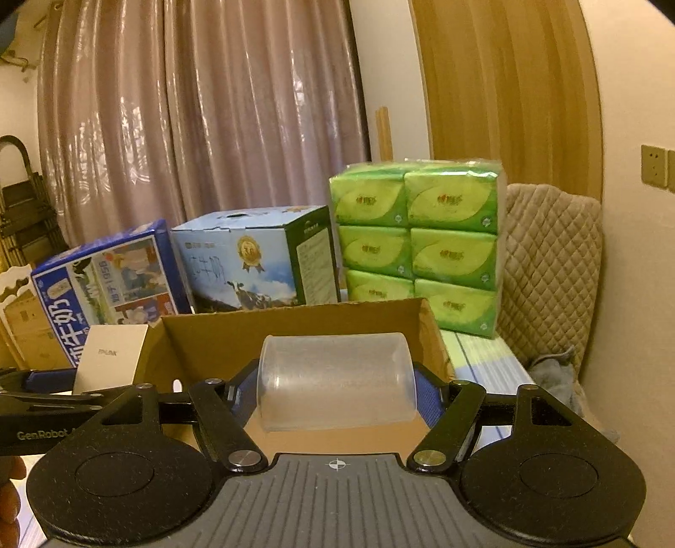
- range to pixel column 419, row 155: 0.62 m
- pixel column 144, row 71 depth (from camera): 1.03 m
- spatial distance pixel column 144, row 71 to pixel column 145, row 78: 0.04 m
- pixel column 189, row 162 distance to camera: 1.20 m
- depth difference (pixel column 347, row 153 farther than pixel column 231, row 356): 0.92 m
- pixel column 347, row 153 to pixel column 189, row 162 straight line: 0.70 m
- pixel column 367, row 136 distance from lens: 1.23 m
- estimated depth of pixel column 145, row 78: 1.05 m
